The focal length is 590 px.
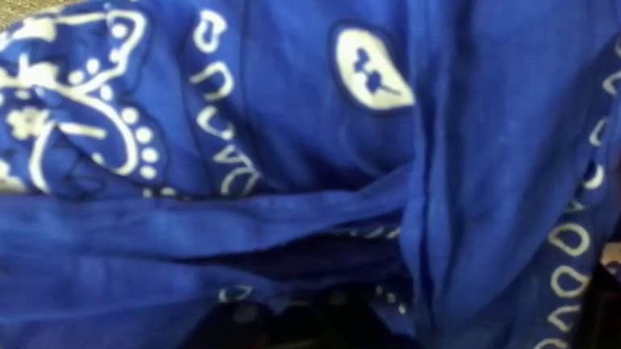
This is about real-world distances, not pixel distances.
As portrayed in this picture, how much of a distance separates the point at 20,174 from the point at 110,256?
21 mm

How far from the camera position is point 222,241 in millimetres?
105

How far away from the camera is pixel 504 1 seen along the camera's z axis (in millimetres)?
97

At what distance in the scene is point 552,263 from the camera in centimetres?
11.0

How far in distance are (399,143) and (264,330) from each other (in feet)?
0.147

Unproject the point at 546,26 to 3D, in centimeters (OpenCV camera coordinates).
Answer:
(3.8, -2.4, 9.5)

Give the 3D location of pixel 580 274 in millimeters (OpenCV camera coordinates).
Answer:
(52, 19, 111)

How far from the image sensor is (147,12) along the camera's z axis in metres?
0.108

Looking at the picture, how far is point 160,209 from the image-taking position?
0.106 metres

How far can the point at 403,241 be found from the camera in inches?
3.97

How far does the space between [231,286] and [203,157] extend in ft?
0.083

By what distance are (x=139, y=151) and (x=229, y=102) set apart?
1.8 cm

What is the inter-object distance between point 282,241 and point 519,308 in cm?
4.8

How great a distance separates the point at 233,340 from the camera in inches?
4.29

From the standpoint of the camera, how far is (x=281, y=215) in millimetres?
104

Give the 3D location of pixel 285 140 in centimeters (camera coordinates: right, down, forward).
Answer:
(-0.4, -0.6, 10.4)

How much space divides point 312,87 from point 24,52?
0.053 meters

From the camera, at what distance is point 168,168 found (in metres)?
0.106
